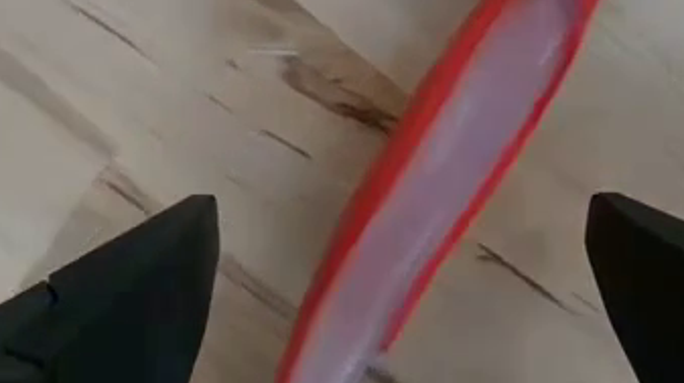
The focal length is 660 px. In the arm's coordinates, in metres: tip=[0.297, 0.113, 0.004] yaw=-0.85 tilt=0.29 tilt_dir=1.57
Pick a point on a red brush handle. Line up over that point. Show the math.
Red brush handle: pixel (453, 179)
Where the gripper would land: (416, 218)
Error right in the image ≈ 0.008 m
Error up in the image ≈ 0.012 m
Image right, in the arm's axes = (cos(yaw), sin(yaw)) = (cos(-0.85), sin(-0.85)) = (0.660, -0.751)
Image up, in the arm's axes = (-sin(yaw), cos(yaw)) = (0.751, 0.660)
Move = error right × image right + error up × image up = 0.008 × (0.660, -0.751) + 0.012 × (0.751, 0.660) = (0.014, 0.002) m
New position = tip + move = (0.297, 0.113) + (0.014, 0.002) = (0.311, 0.115) m
Distance to move = √(0.014² + 0.002²) = 0.014 m
Already lined up (within 0.02 m)? 0.014 < 0.02, so yes
